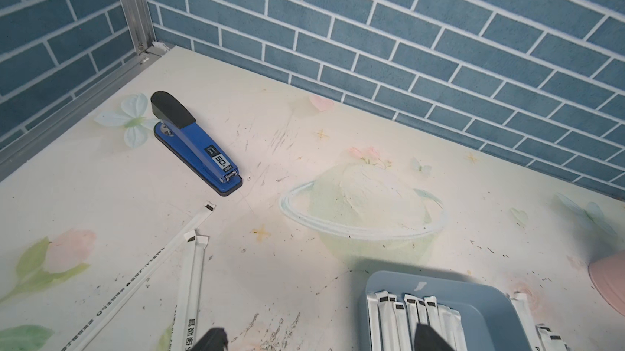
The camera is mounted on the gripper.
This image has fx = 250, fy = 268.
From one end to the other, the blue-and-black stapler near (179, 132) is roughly 5.9 in.
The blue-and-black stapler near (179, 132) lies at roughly 12.6 in from the camera.
